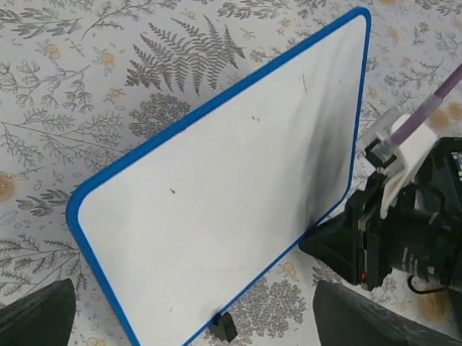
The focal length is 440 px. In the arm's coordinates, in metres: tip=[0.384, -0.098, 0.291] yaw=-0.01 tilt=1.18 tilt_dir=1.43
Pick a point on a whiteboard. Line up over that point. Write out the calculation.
Whiteboard: at (191, 214)
Going straight down, the gripper lands at: (106, 337)
Gap right in the image ≈ 0.041 m
Gap up in the image ≈ 0.080 m
Image right, in the arm's axes = (cos(yaw), sin(yaw)) = (cos(-0.01), sin(-0.01)) = (1.000, -0.010)
Image up, in the arm's axes = (-sin(yaw), cos(yaw)) = (0.010, 1.000)
Move = gap right × image right + gap up × image up = 0.041 × (1.000, -0.010) + 0.080 × (0.010, 1.000) = (0.042, 0.080) m
Goal = tip + move = (0.384, -0.098) + (0.042, 0.080) = (0.426, -0.018) m
Length of the move = √(0.042² + 0.080²) = 0.090 m
Lined up to begin with (within 0.02 m)? 0.090 ≥ 0.02, so no
